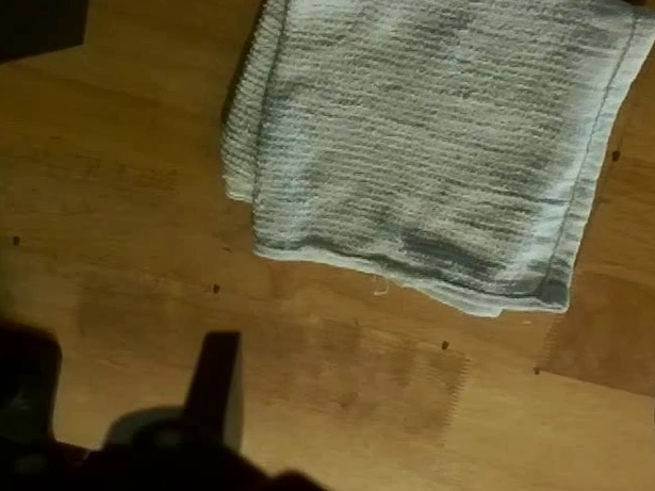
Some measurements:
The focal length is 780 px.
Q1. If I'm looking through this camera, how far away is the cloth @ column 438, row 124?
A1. Estimated at 47.4 centimetres.

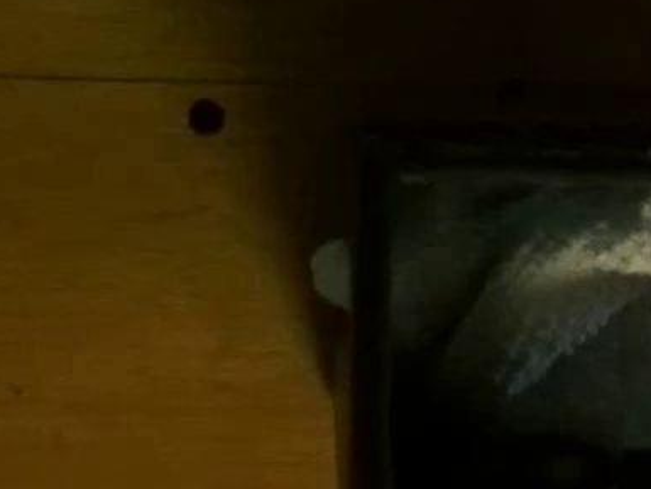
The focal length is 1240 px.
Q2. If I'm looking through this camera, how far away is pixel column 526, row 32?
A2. Estimated at 32.1 centimetres.

